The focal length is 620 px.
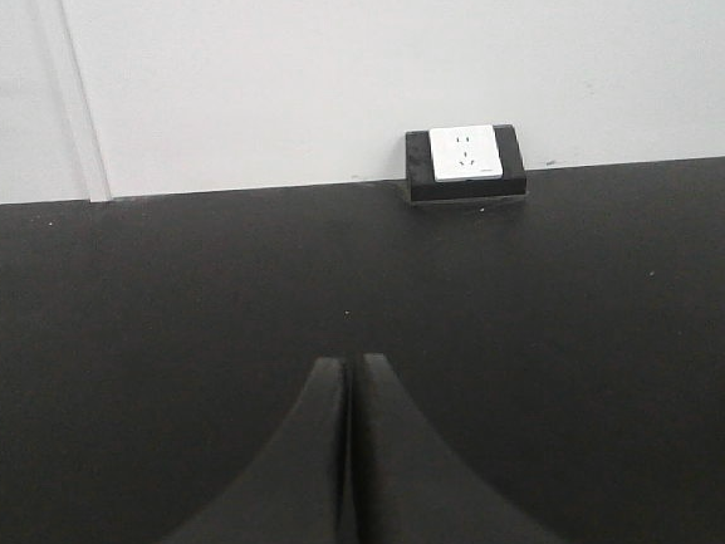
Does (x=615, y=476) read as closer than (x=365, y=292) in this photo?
Yes

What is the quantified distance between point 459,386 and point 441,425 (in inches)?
1.71

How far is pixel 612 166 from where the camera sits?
0.865 metres

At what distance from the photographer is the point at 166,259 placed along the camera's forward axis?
2.244 ft

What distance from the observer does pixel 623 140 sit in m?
0.857

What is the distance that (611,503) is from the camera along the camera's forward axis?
369 millimetres

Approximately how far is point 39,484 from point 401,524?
414 mm

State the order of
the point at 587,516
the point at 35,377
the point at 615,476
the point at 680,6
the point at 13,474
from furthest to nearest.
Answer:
1. the point at 680,6
2. the point at 35,377
3. the point at 13,474
4. the point at 615,476
5. the point at 587,516

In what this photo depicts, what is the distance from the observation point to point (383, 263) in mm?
647

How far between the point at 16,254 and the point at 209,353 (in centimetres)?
34.8

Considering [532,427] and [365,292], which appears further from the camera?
[365,292]

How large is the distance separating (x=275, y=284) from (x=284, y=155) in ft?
0.958

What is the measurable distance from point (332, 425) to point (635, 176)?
0.833m

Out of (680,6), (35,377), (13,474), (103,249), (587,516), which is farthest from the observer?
(680,6)

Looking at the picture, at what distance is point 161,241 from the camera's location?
2.380ft

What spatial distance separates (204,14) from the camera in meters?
0.754

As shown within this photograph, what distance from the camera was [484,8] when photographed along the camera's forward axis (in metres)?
0.763

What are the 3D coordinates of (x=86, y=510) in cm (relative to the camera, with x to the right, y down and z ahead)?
(-16.9, 14.6, 38.3)

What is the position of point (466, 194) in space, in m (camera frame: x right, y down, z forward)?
(0.133, -0.100, 0.786)

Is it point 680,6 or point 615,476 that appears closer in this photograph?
point 615,476

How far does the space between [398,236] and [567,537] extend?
0.402 metres

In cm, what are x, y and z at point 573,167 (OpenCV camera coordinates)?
(29.6, -14.7, 87.0)

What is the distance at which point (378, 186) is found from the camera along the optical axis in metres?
0.846
